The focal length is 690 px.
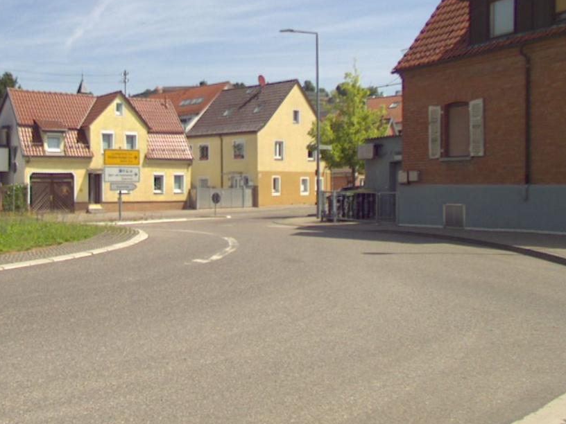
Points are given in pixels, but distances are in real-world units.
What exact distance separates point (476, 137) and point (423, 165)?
222 centimetres

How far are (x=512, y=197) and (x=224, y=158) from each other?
1353 inches

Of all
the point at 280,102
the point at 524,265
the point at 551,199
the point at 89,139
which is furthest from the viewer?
the point at 280,102

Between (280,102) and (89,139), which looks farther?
(280,102)

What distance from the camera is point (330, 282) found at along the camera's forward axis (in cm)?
917

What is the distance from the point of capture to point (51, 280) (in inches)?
340

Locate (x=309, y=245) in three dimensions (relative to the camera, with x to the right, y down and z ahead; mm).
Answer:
(460, 643, 14037)

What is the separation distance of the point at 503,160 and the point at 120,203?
28.3 metres

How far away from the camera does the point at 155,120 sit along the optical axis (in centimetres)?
4642

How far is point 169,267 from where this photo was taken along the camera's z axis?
9994 mm

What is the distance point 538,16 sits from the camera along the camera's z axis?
18.5 meters

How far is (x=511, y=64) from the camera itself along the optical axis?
19.1 meters

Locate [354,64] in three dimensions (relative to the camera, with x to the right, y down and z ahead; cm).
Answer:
(351, -738, 3676)

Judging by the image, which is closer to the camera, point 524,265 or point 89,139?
point 524,265

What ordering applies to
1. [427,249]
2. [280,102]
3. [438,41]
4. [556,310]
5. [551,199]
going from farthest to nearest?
[280,102], [438,41], [551,199], [427,249], [556,310]

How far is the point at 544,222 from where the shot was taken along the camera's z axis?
1839cm

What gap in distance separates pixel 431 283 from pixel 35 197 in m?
33.8

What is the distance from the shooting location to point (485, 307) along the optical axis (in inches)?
309

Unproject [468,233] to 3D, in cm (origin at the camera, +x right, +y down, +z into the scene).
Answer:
(417, 47, 1736)

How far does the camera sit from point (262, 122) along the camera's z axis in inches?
1979

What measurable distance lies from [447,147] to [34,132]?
2661 cm

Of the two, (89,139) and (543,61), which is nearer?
(543,61)

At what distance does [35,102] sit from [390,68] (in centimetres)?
2601
